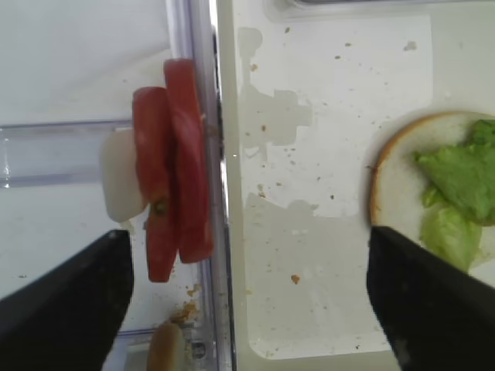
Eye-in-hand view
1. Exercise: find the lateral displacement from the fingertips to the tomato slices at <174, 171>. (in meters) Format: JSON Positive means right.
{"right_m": -0.032}
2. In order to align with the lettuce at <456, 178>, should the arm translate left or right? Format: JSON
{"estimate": "right"}
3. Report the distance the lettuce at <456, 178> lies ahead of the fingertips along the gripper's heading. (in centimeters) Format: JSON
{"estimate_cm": 7.2}
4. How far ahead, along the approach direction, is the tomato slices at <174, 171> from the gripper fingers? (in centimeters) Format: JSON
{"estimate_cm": 4.6}
